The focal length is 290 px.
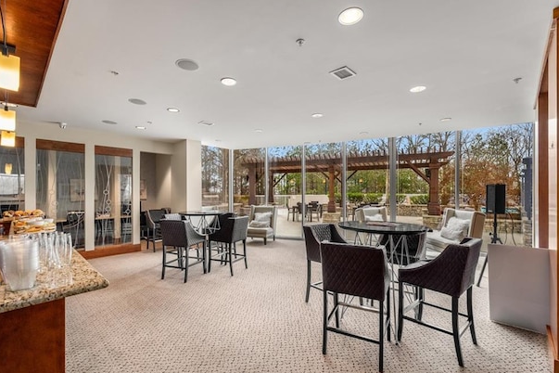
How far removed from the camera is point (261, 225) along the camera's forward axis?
714 cm

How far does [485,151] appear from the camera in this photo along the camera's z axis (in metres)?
5.88

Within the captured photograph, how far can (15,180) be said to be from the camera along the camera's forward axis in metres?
4.72

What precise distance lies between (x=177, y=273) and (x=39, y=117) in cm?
335

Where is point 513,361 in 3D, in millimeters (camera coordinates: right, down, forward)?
(1835, 1373, 2313)

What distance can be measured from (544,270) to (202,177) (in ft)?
21.5

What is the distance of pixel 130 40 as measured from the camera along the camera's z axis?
2221 millimetres

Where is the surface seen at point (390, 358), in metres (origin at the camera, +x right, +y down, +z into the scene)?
(0.89, 1.37, 2.33)

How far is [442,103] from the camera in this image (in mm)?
3911

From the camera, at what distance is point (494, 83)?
324 centimetres

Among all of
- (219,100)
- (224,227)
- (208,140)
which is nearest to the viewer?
(219,100)

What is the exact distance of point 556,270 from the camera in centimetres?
212

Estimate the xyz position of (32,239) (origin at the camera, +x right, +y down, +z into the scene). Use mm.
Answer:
(-1293, 279, 1478)

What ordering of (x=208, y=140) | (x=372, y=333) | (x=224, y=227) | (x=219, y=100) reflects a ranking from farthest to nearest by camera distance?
(x=208, y=140) > (x=224, y=227) > (x=219, y=100) > (x=372, y=333)

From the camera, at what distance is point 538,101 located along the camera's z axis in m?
3.59

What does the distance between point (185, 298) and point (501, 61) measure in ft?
13.7

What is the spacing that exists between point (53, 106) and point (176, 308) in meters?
3.25

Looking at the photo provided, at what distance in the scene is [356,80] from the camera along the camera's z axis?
10.1ft

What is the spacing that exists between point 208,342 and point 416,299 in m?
2.10

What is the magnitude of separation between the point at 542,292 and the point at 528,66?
2124mm

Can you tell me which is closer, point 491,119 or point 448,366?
point 448,366

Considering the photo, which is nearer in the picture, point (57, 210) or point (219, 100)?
point (219, 100)
